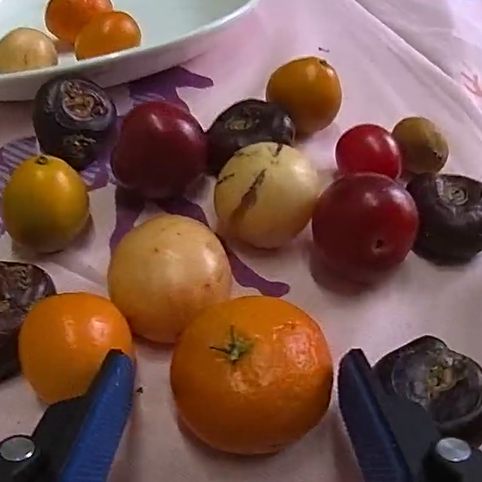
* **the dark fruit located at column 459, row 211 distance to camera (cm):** 16.7
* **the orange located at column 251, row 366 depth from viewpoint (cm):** 11.1
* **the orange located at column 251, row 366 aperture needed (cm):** 4.2
